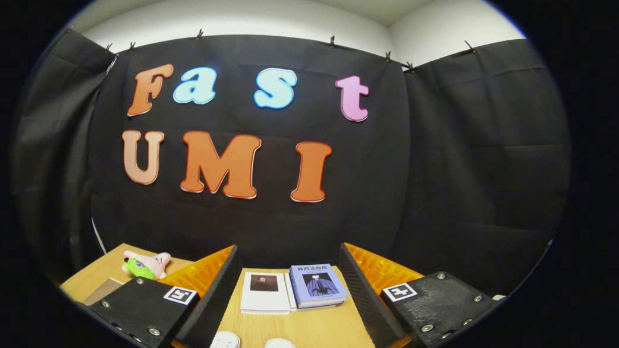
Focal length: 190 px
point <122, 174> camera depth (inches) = 25.5
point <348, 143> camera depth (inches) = 35.8
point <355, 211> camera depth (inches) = 36.8
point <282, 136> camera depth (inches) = 32.8
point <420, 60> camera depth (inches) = 51.6
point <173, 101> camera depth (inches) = 27.6
